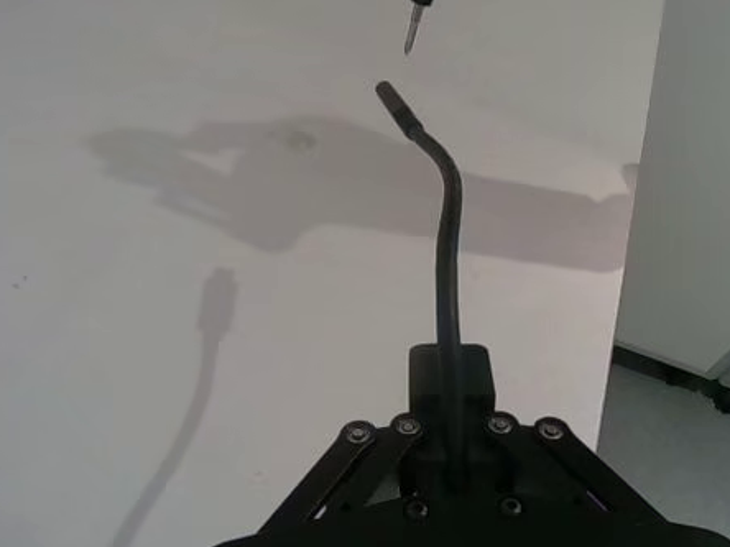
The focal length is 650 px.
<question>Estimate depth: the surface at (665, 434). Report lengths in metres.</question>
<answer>1.228 m</answer>
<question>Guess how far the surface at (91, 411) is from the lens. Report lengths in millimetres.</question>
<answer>332 mm</answer>
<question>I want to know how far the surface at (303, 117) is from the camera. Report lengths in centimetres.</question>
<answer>47.7 cm</answer>
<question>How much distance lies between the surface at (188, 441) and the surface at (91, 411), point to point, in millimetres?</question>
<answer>49 mm</answer>
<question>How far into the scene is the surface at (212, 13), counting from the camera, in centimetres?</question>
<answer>53.5 cm</answer>
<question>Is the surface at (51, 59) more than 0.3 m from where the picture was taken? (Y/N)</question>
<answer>Y</answer>
